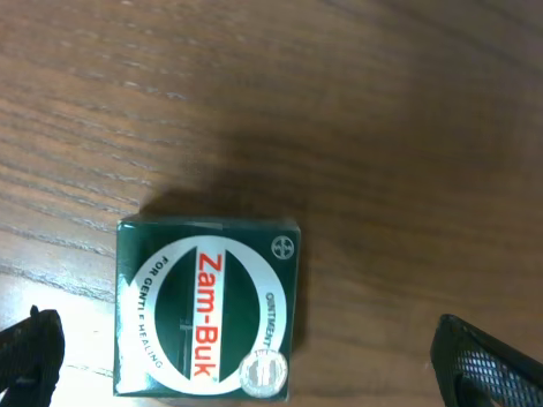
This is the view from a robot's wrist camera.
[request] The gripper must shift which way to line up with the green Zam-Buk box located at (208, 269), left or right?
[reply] left
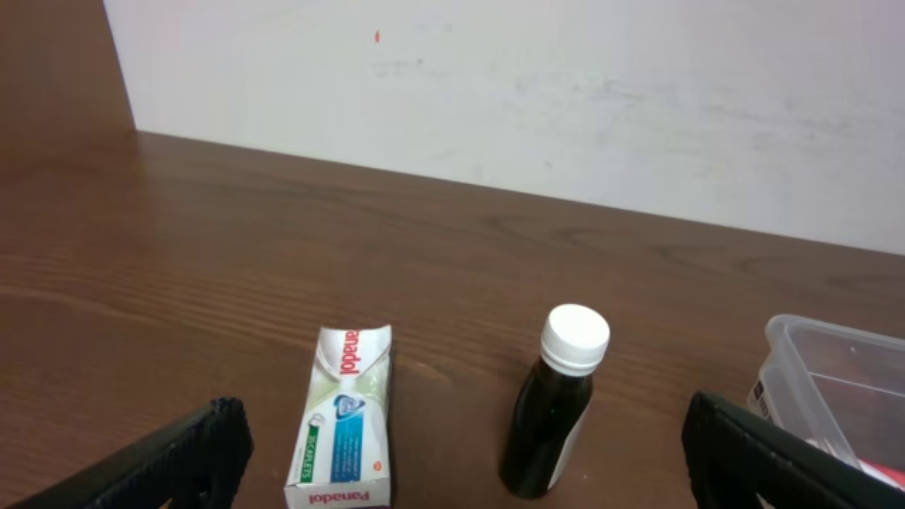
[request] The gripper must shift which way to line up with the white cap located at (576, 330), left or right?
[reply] right
